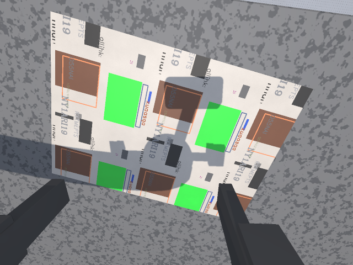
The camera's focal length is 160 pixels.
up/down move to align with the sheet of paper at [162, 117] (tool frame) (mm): 27 up
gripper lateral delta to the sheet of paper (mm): 3 to the right
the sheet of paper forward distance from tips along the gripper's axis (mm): 104
